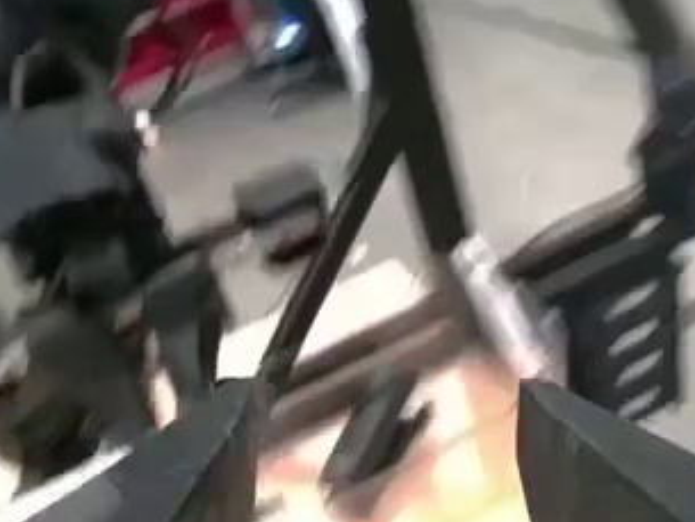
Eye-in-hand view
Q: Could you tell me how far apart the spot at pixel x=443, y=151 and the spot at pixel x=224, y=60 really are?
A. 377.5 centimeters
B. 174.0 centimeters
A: A.
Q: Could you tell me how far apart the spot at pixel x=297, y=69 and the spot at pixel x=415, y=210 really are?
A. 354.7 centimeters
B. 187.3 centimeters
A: A.
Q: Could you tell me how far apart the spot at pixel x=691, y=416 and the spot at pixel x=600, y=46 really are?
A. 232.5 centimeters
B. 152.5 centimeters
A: A.
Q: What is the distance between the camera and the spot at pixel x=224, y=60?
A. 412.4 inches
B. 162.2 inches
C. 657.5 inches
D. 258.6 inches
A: B.
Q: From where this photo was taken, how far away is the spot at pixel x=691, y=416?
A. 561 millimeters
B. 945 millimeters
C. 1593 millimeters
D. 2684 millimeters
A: C.
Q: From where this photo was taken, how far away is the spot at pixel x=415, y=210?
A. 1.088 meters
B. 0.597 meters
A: B.
